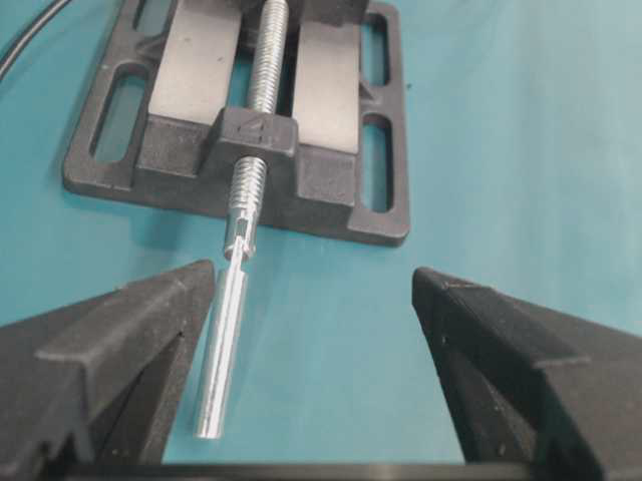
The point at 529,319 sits 11.5 centimeters from the camera.
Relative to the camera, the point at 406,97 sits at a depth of 38.1 centimeters.
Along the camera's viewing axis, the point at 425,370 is 28.1 centimeters out.
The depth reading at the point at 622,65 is 45.3 centimeters.
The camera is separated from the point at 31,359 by 9.0 centimeters.
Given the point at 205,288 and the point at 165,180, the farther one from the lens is the point at 165,180.
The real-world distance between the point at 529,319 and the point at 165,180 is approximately 19.6 centimeters.
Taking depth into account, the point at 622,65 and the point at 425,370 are 30.3 centimeters apart.
